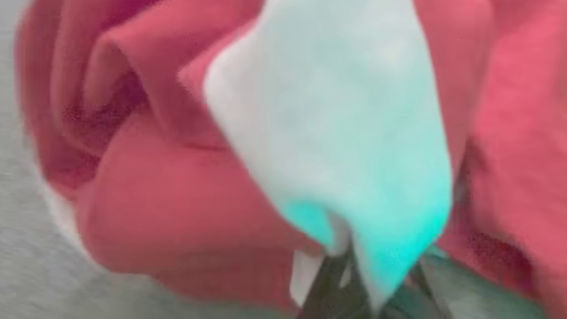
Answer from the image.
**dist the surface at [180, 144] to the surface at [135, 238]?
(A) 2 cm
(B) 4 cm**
A

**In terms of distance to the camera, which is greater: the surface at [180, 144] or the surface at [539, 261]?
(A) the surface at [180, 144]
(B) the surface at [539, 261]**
B

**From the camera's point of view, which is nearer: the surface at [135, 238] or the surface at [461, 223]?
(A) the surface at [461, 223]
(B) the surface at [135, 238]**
B

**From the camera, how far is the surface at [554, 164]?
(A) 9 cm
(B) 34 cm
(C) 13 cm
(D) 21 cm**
C

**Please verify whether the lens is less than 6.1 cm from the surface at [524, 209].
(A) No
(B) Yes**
A

